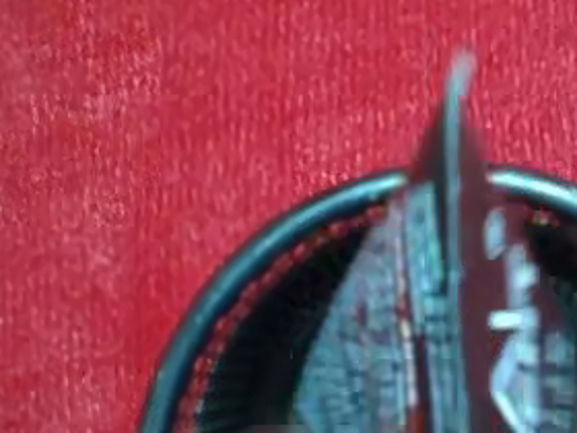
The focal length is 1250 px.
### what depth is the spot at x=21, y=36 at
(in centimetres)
28.5 centimetres

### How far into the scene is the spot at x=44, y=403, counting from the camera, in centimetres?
27.5 centimetres

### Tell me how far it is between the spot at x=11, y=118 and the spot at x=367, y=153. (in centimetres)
7.8 centimetres

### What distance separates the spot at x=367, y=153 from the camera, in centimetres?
27.2 centimetres

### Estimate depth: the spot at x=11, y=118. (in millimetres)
283 millimetres

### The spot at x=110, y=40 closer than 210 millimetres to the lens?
no

